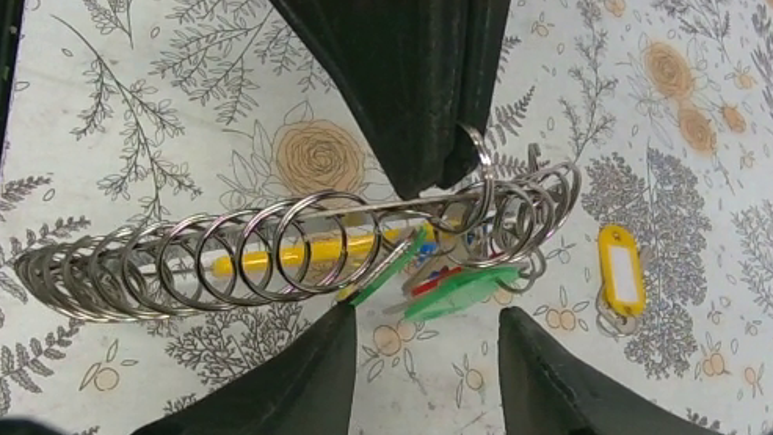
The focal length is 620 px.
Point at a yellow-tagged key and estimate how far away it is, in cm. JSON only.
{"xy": [616, 245], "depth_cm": 31.1}
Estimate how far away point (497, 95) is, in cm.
31.2
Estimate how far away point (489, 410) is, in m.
0.257
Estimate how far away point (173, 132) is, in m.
0.236
